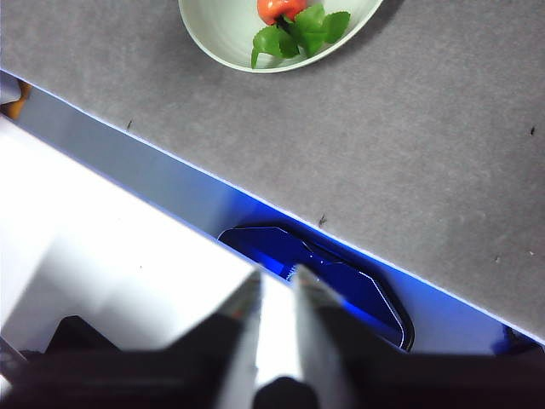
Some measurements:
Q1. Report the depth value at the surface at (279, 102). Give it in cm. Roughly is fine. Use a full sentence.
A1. The surface at (279, 102) is at a depth of 34 cm.

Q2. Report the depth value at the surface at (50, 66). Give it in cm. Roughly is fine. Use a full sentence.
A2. The camera sees the surface at (50, 66) at a depth of 43 cm.

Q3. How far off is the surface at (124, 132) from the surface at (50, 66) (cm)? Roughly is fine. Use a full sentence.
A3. The segment joining the surface at (50, 66) and the surface at (124, 132) has a length of 14 cm.

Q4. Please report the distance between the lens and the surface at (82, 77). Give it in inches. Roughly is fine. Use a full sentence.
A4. The z-distance from the camera to the surface at (82, 77) is 16 in.

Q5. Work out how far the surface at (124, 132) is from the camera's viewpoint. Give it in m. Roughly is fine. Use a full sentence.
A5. The surface at (124, 132) sits 0.39 m from the camera.

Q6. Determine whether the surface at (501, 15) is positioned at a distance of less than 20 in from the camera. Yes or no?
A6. yes

